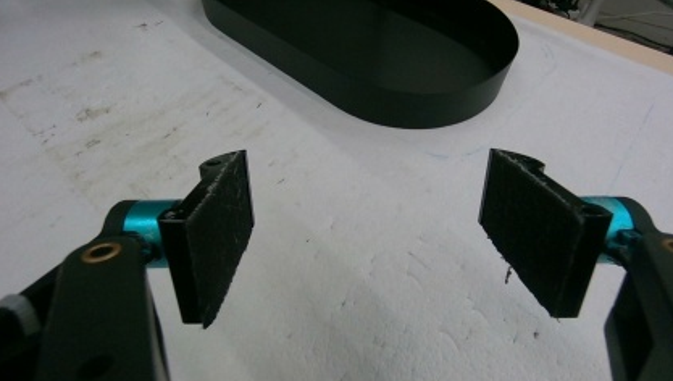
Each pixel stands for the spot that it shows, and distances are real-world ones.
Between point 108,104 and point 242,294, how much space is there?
180 millimetres

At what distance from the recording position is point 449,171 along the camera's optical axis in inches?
8.33

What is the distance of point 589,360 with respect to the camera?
0.487 feet

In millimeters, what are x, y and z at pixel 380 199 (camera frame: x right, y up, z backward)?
(25, -5, -199)

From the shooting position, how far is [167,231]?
0.235 feet

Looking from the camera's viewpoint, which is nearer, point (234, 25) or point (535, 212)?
point (535, 212)

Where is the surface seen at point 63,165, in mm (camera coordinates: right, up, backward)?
(-166, 15, -213)

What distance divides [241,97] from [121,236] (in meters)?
0.192

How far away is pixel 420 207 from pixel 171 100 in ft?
0.615

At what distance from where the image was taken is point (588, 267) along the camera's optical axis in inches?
3.03

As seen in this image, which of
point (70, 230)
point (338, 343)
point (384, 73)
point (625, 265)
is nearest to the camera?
point (625, 265)

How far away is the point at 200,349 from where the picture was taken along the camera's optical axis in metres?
0.151

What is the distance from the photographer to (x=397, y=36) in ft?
0.983

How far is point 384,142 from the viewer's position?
8.87 inches

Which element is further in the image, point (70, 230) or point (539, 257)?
point (70, 230)

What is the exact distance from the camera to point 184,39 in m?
0.298

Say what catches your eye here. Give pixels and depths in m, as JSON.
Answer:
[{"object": "tray", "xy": [376, 58], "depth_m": 0.281}]

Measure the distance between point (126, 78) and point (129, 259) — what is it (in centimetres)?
25.2
